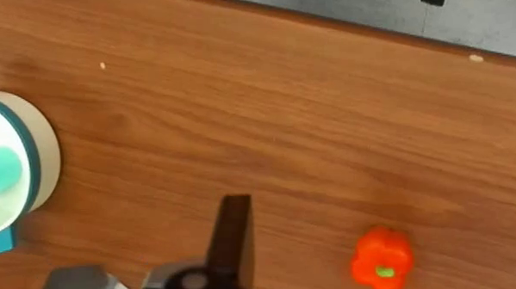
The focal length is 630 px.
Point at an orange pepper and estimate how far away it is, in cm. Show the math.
Location: (380, 261)
Edge pixels: (372, 287), (393, 231)
Size in pixels = √((393 - 372)² + (287 - 231)²) = 60 px
Actual size ≈ 4.9 cm
Distance from the camera = focal length × actual size / size in pixels = 630 × 4.9 / 60 = 51.5 cm
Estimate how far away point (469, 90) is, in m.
0.509
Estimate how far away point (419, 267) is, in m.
0.548
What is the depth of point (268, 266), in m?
0.575
